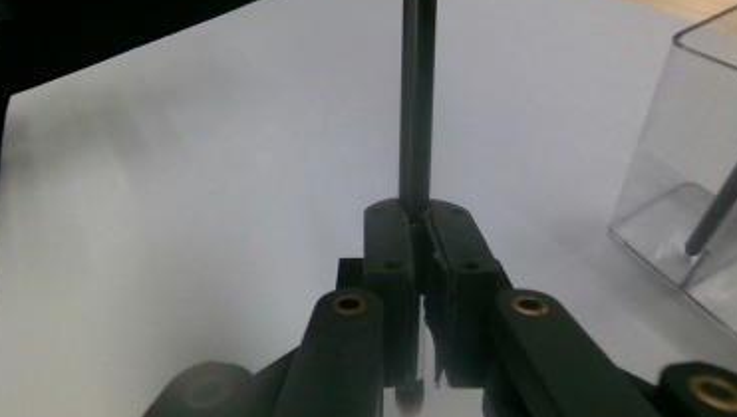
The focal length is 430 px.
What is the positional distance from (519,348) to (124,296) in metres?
0.240

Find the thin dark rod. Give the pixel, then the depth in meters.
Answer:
(416,82), 0.078 meters

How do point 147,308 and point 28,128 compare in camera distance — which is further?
point 28,128

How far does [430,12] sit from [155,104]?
36.0cm

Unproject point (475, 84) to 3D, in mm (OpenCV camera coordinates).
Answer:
(76, -89, 307)

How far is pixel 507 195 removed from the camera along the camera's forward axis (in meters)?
0.236

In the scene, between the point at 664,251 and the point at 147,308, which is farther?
the point at 147,308

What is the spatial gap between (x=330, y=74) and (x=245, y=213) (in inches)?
5.86

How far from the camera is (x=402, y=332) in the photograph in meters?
0.078

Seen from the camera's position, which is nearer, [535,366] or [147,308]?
[535,366]

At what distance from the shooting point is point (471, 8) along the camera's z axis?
0.380 meters

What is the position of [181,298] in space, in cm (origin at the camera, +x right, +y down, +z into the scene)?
(-10.0, 4.8, 23.2)

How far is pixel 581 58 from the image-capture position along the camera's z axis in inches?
11.95

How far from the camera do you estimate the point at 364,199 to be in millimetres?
254

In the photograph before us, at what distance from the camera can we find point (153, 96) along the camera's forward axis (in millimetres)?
384

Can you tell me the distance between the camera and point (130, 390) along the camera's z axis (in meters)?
0.203

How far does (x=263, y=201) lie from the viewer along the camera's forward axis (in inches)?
10.61

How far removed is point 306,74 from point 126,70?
20.4 centimetres
